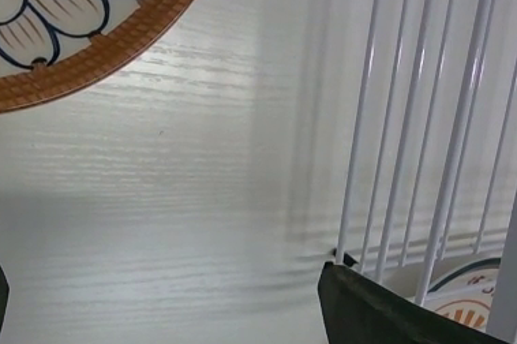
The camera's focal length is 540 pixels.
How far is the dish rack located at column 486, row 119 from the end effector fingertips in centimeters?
26.0
